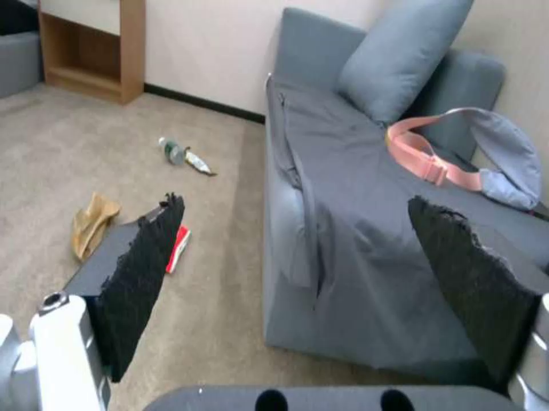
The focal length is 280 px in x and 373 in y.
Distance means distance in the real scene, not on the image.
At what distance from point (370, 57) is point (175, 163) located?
95.7 cm

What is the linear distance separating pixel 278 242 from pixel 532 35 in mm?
1057

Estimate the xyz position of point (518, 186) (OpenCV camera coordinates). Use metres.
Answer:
(0.663, -0.039, 0.759)

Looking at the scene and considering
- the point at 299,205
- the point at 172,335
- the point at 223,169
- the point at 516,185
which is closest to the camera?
the point at 299,205

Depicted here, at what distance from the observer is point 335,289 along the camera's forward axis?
48.1 centimetres

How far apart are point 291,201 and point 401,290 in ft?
0.760

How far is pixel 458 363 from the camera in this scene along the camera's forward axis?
0.567 m

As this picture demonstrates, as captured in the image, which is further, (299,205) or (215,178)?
(215,178)

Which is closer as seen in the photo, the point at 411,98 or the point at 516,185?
the point at 516,185

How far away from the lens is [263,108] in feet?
6.356

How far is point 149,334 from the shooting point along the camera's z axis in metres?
0.596

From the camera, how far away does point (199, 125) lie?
5.356ft

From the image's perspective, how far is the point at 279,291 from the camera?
0.587 metres

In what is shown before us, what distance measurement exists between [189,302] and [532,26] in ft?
4.157

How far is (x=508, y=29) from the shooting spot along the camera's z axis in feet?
3.353

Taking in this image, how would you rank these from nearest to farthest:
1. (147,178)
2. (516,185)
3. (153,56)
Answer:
(516,185)
(147,178)
(153,56)

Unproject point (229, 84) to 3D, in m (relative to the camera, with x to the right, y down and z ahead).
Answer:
(-0.313, -0.613, 1.871)

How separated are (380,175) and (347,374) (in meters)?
0.362

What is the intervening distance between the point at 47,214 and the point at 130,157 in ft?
1.328

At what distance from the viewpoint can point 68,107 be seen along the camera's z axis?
135.5 cm

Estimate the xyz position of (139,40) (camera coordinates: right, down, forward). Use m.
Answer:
(-0.826, -0.755, 1.674)

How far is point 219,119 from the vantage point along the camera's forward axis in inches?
71.46

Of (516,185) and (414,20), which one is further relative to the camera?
(414,20)
